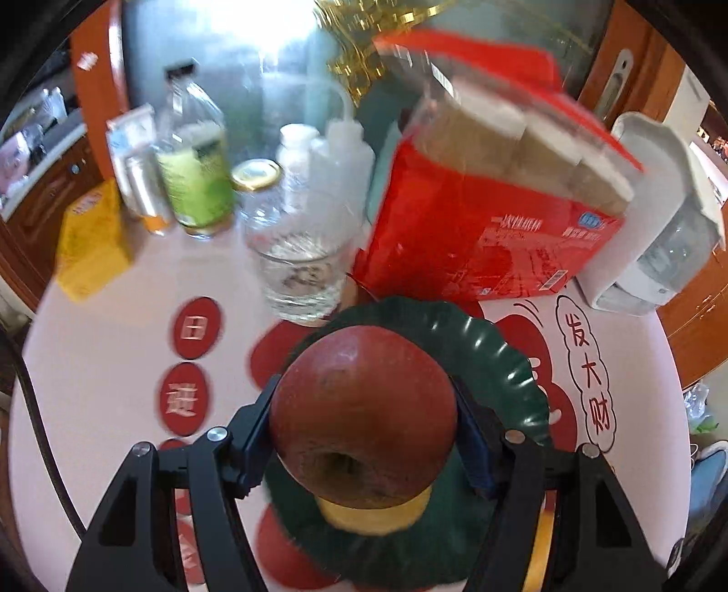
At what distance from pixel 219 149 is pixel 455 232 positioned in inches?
8.82

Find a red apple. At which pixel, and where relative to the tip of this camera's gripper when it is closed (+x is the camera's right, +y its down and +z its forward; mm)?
(364, 418), offset (1, -5, -59)

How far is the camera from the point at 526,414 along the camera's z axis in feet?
0.670

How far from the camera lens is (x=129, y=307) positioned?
21.7 centimetres

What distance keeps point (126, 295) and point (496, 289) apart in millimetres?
391

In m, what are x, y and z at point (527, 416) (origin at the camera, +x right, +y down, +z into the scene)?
(0.146, 0.095, 0.203)

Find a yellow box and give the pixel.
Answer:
(91, 241)

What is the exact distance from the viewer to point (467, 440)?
85 millimetres

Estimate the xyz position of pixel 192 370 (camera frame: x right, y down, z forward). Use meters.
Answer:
(-0.143, 0.052, 0.201)

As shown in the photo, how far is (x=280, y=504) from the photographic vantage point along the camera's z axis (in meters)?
0.141

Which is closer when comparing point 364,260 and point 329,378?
point 329,378

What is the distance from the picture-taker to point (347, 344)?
0.086 m

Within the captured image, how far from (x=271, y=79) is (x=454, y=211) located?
10.45 inches

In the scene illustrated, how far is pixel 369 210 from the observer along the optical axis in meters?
0.298

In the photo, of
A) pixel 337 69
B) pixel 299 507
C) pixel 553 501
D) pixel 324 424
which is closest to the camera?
pixel 324 424

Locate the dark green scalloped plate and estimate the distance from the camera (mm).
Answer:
(501, 360), 228 mm

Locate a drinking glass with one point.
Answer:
(300, 278)

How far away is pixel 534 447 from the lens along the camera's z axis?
65mm

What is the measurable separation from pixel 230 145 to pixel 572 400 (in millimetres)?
476

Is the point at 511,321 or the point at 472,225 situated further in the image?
the point at 511,321

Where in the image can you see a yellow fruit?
(372, 514)

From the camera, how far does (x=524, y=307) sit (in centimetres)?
29.4
